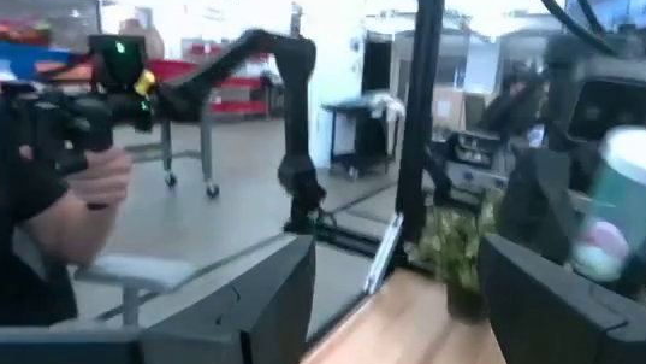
Is the closest approach of the TCP's axis to the white cap near (642, 153) within 5 cm?
No
Depth to the white cap near (642, 153), please. Measure in centimeters. Roughly is fine.
Approximately 15 cm
